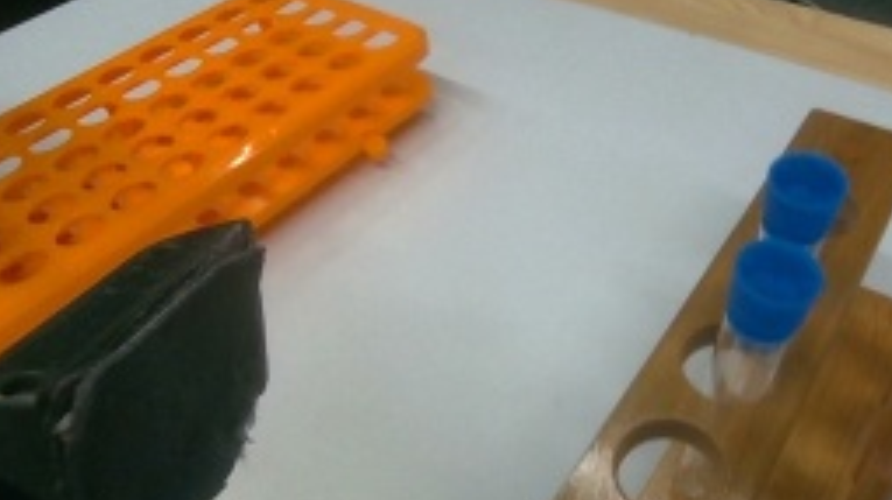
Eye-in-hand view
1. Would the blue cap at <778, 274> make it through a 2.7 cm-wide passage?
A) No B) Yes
B) Yes
